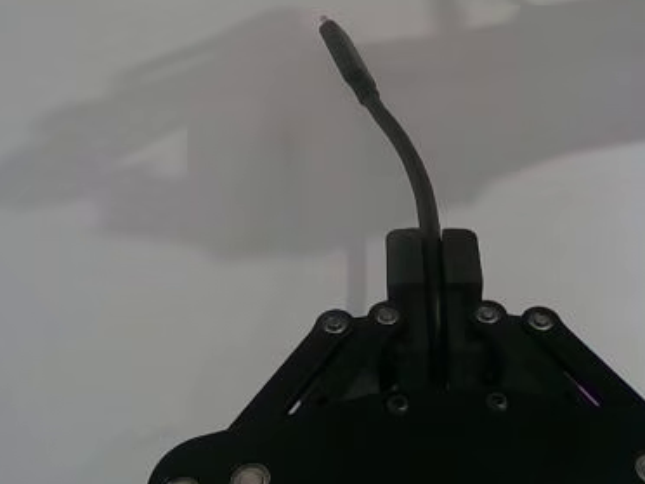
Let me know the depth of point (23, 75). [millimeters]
approximately 263 millimeters

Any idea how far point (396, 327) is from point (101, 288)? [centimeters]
approximately 11.0 centimeters

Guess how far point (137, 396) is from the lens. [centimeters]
approximately 19.8 centimeters

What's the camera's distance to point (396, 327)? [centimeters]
approximately 14.1 centimeters

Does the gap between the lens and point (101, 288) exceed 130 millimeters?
yes

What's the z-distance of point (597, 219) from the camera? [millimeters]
approximately 212 millimeters

